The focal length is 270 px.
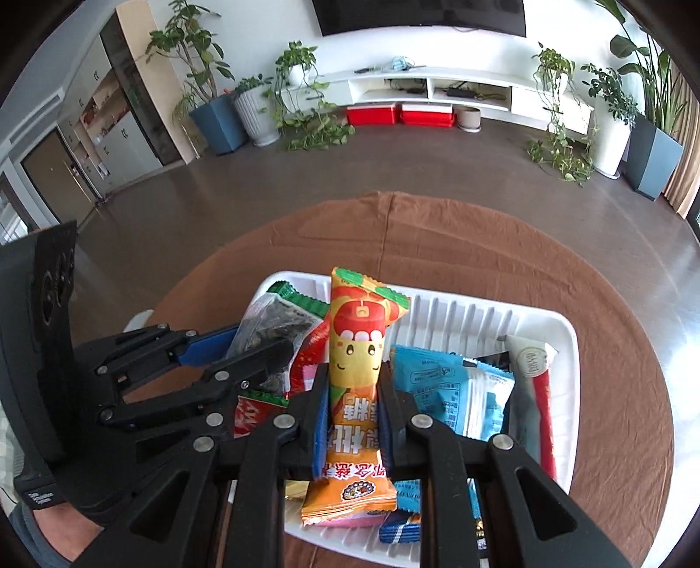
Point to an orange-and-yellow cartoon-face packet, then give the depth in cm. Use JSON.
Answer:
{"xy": [357, 350], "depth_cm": 10.5}

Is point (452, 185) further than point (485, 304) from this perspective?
Yes

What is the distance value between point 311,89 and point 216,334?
1.800 metres

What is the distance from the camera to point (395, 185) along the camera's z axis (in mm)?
1128

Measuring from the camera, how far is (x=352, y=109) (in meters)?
1.449

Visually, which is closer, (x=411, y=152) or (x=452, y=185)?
(x=452, y=185)

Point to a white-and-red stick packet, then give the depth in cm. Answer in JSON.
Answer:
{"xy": [540, 393], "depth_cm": 11.9}

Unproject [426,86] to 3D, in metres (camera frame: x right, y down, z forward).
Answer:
(0.446, -1.286, 1.160)

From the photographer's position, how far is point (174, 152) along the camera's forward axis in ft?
6.474

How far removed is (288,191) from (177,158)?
1889 millimetres

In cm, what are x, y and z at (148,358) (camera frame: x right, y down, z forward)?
(-11.6, 3.2, 11.9)

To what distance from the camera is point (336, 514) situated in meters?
0.077

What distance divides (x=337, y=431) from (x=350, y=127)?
183.8 cm

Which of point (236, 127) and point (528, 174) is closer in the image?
point (528, 174)

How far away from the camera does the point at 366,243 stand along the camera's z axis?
28.1 cm

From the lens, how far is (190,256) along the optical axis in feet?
4.034

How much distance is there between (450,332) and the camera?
0.681 ft

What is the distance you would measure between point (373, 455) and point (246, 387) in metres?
0.071

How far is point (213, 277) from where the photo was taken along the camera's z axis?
11.88 inches
